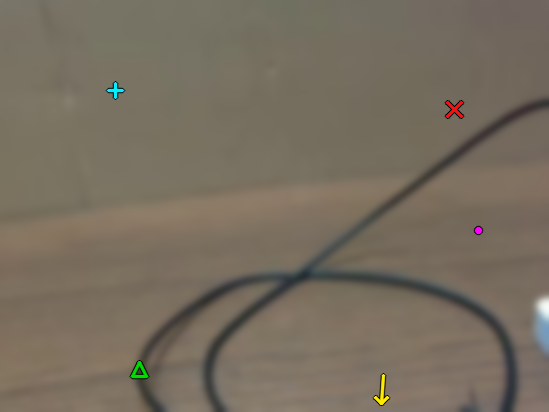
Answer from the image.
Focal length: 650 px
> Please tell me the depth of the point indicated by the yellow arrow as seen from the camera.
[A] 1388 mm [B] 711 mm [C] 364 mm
C
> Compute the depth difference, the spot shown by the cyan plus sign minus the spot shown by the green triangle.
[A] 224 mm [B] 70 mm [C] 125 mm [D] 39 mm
A
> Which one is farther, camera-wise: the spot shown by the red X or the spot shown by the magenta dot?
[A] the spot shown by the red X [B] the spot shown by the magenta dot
A
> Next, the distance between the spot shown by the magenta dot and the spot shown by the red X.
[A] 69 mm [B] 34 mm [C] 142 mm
C
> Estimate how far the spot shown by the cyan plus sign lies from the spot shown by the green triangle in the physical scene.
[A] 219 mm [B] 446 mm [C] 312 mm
C
